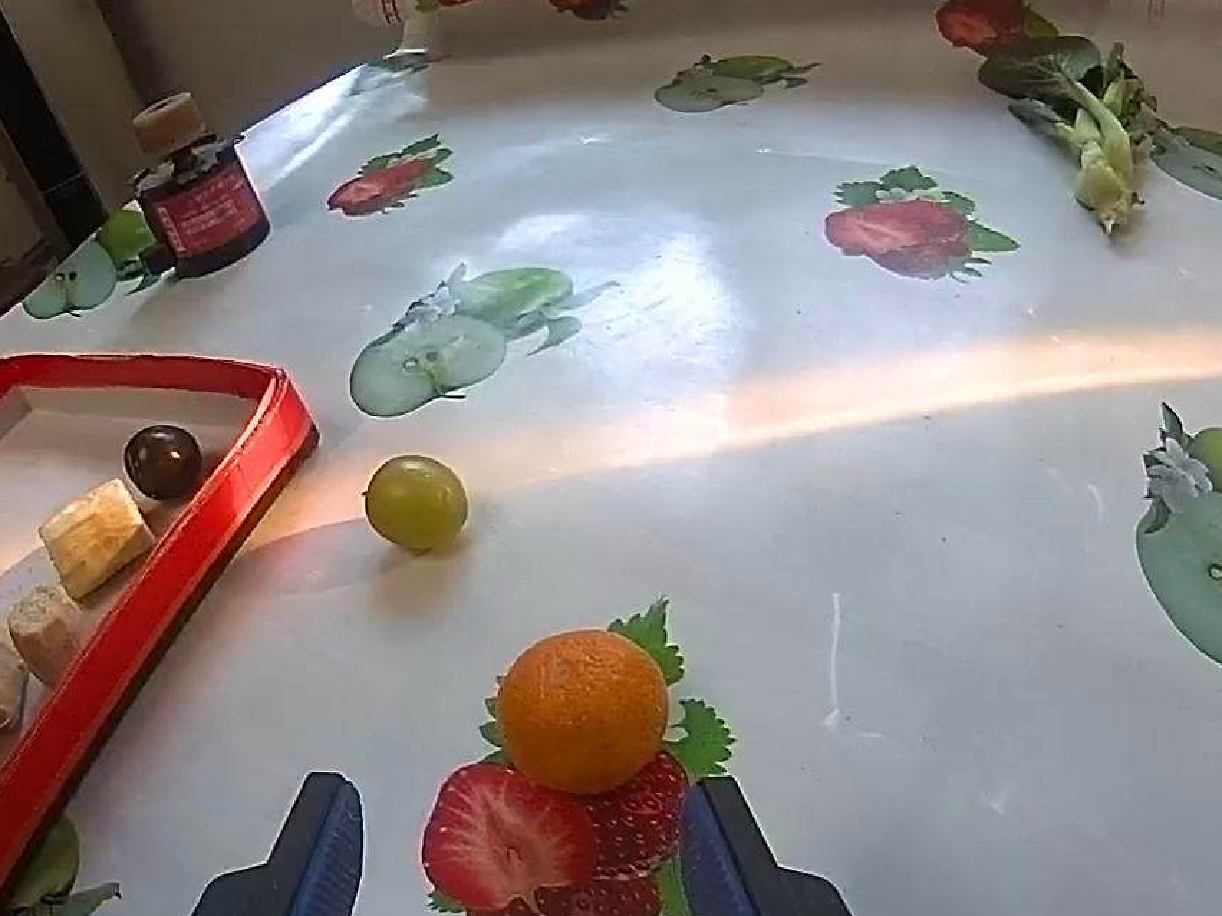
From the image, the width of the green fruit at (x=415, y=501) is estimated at 29 mm.
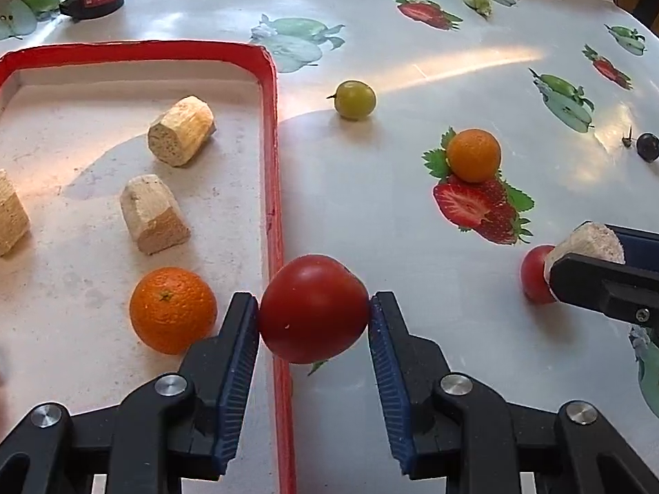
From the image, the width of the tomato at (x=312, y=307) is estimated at 33 mm.
